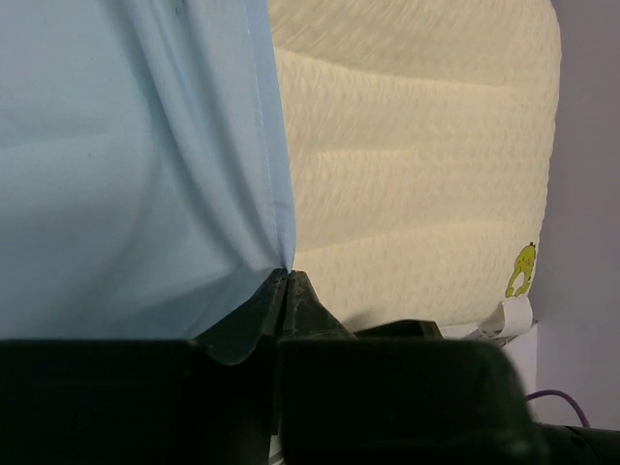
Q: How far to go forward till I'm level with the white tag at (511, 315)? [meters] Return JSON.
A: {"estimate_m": 0.097}
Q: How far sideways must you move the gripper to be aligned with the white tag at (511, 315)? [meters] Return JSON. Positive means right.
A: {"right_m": 0.212}
